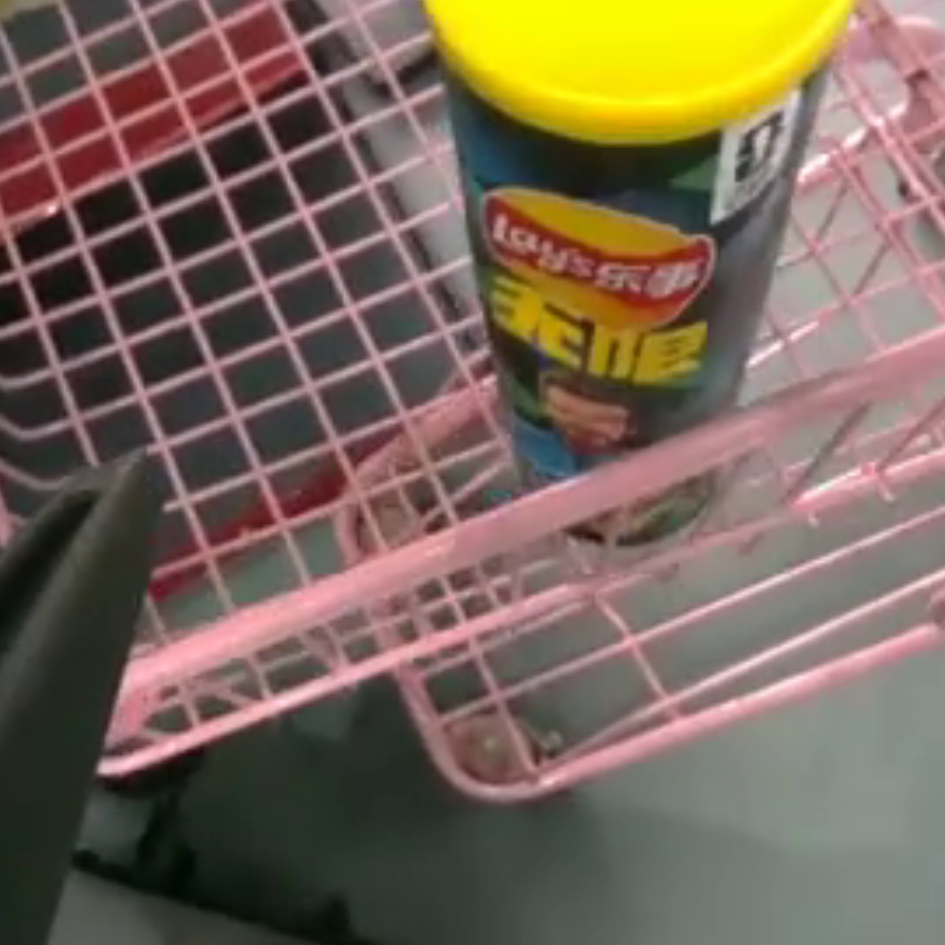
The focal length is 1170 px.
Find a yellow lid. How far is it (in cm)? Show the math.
Position in the image: (638, 19)
Endpoints: (435, 22), (845, 22)
Size in the image = 845 − 435 = 410 px
Real size ≈ 6.1 cm
Depth = focal length × real size ÷ size in the image = 1170 × 6.1 ÷ 410 = 17.4 cm
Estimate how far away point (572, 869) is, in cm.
88.9
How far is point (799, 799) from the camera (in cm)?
87.9
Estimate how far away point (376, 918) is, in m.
0.901
